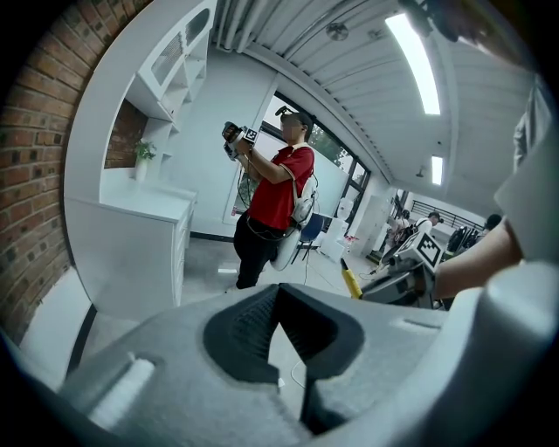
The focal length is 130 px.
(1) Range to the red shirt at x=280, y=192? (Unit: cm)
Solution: 83
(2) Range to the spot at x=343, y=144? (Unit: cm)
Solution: 262
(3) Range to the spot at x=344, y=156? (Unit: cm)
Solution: 279
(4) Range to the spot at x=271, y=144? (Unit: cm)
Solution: 198
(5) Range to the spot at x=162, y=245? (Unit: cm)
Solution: 44
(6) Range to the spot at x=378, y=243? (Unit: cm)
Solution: 380
